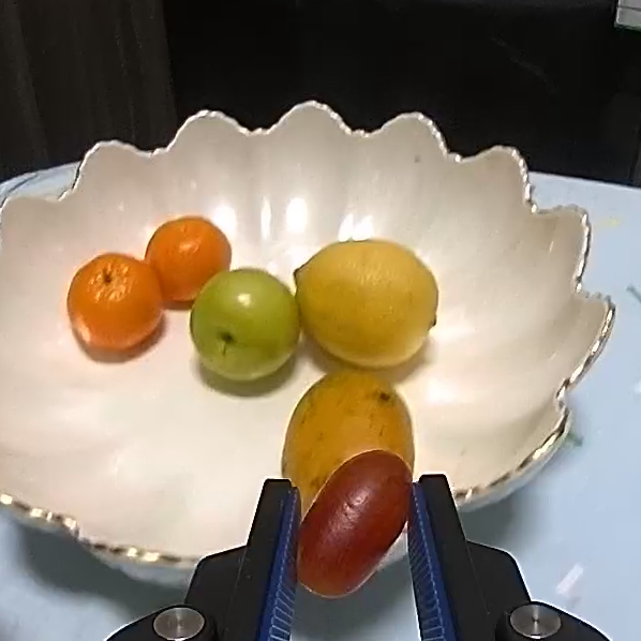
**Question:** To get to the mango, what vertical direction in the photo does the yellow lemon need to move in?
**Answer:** down

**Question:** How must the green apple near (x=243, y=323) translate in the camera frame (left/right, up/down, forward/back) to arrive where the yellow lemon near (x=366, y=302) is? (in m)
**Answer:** right 0.050; up 0.008; back 0.001

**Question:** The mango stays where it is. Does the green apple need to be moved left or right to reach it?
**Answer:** right

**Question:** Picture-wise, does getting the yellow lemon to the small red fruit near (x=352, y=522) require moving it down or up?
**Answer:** down

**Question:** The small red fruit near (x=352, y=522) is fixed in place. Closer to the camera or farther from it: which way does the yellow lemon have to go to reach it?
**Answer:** closer

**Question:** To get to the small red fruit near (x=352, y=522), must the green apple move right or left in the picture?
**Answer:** right

